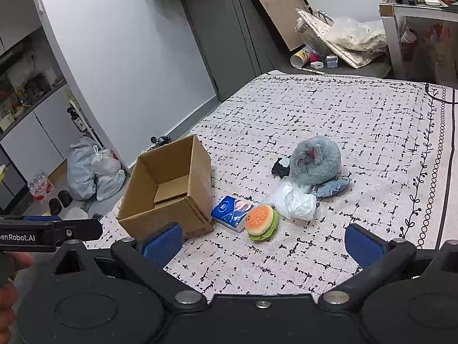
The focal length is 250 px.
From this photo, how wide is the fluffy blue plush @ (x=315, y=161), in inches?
That'd be about 3.3in.
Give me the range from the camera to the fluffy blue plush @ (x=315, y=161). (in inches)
About 15.5in from the camera.
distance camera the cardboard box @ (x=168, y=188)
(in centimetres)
Estimated at 56.0cm.
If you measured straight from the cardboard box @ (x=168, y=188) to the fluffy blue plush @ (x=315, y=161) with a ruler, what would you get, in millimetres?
Best guess: 351mm.
